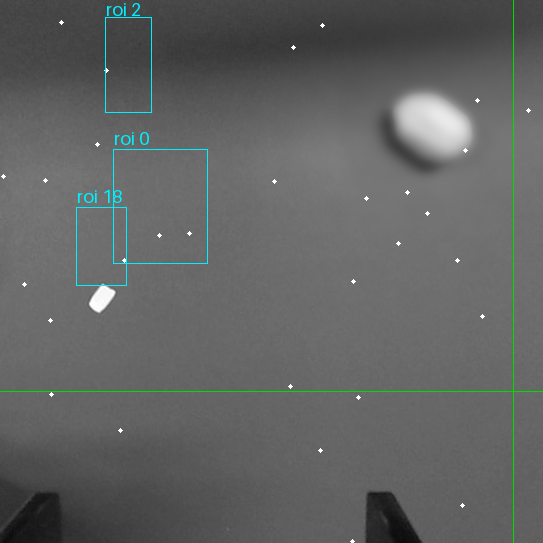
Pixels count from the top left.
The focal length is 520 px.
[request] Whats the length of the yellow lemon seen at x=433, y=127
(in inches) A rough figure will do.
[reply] 3
